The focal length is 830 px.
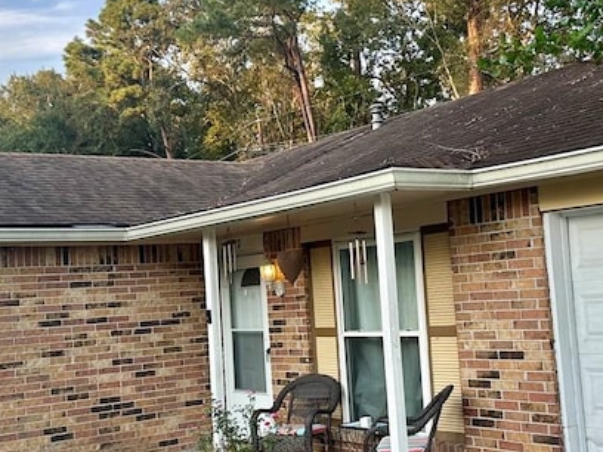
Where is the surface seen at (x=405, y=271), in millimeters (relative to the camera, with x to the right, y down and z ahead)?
(955, 414, 7601)

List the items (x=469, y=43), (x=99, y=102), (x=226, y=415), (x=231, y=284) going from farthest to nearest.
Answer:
(x=99, y=102)
(x=469, y=43)
(x=231, y=284)
(x=226, y=415)

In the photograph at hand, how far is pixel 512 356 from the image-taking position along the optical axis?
6397 mm

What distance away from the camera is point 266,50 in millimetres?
26818

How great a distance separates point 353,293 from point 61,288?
323cm

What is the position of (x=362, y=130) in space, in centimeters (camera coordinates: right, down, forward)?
(82, -127, 1111)

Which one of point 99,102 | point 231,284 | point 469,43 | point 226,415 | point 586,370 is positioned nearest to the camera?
point 586,370

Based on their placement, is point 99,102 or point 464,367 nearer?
point 464,367

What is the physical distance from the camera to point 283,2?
1014 inches

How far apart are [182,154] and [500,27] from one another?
13394 mm

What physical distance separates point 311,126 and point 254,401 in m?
17.9

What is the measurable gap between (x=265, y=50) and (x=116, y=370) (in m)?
19.0

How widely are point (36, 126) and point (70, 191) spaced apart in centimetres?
2290

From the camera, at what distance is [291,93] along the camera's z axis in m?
28.2

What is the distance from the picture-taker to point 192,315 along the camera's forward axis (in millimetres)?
9962

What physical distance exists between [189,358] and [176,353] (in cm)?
19

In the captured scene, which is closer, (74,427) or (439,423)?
(439,423)

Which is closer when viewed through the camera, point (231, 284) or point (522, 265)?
point (522, 265)

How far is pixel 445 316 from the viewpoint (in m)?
7.17

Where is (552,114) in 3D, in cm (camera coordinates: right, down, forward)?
(206, -92, 683)

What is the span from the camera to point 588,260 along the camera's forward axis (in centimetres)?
609

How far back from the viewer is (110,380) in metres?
9.23

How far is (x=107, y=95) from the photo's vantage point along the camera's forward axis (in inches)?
1280
